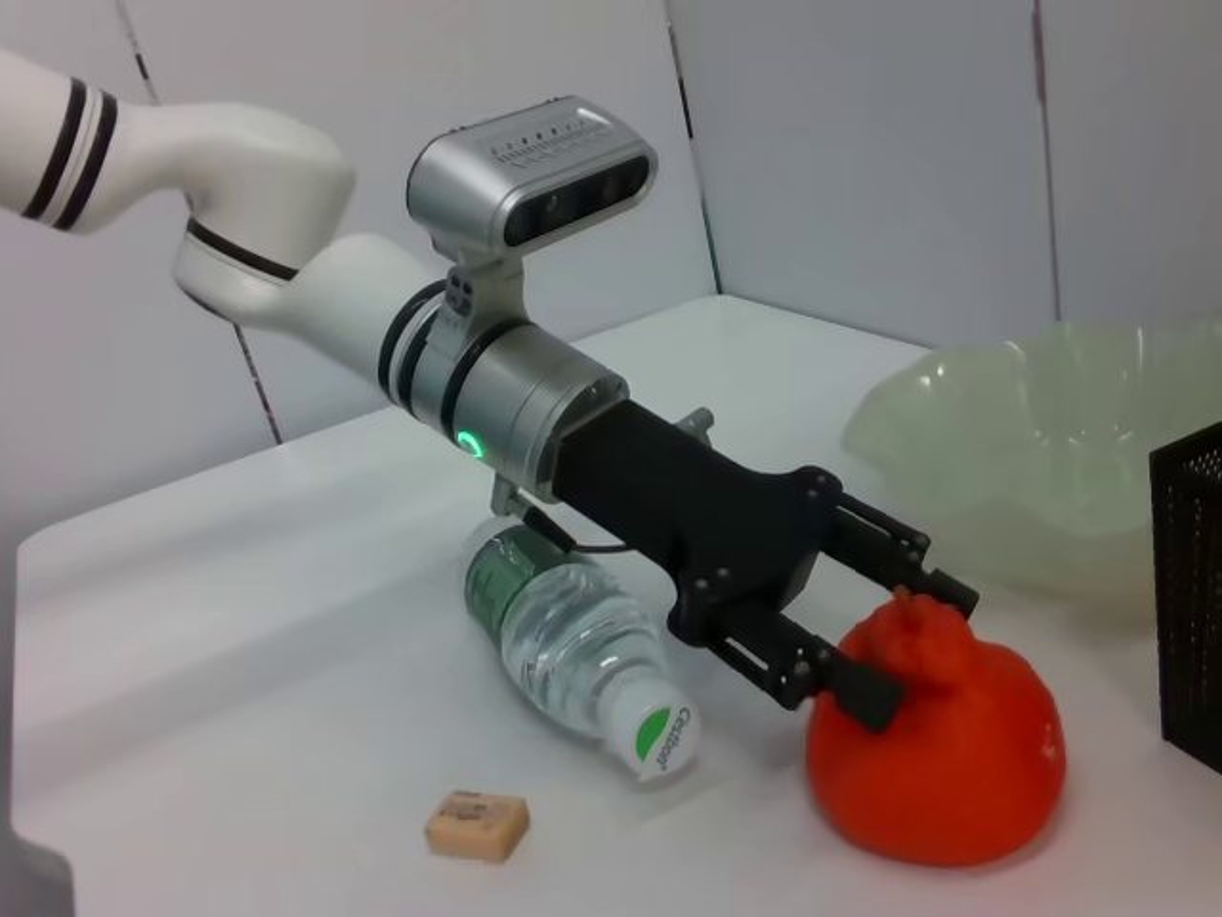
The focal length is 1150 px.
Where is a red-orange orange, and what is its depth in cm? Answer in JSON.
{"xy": [946, 755], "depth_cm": 35.4}
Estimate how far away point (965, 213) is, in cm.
71.6
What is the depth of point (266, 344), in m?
0.896
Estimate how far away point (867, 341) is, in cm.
84.0
